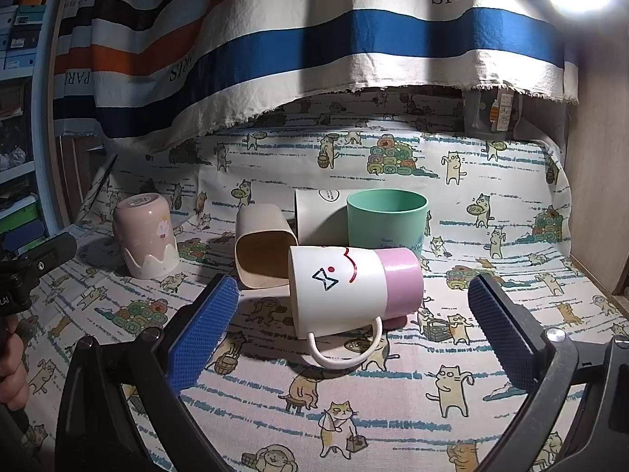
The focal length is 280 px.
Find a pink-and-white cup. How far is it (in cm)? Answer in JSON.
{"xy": [340, 288], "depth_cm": 19.3}
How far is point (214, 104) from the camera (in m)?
0.327
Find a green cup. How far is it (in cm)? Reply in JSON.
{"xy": [382, 217], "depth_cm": 27.0}
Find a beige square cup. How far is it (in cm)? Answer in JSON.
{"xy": [265, 227], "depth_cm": 27.5}
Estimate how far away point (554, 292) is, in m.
0.256
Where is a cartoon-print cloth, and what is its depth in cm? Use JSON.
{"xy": [433, 400], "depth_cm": 15.3}
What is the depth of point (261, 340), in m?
0.207
